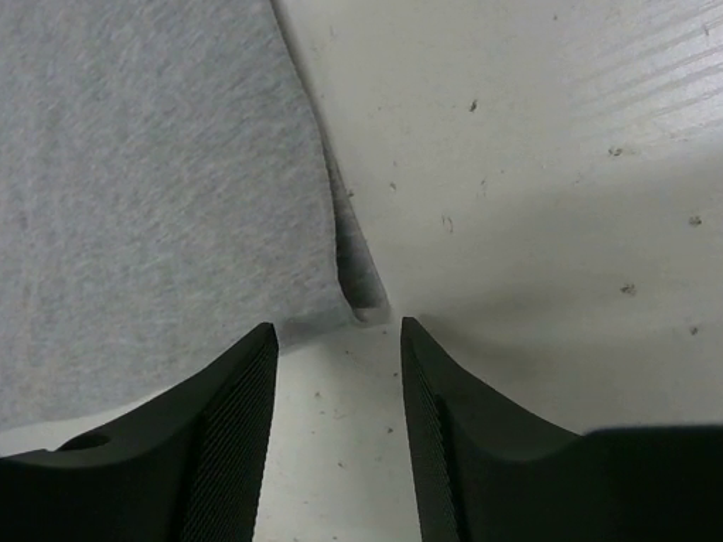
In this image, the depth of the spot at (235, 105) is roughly 0.176 m.
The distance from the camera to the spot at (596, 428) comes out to 0.131 m.
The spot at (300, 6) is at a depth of 0.158 m.
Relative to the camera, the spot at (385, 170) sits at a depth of 0.151 m.
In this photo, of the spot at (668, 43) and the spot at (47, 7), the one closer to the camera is the spot at (668, 43).
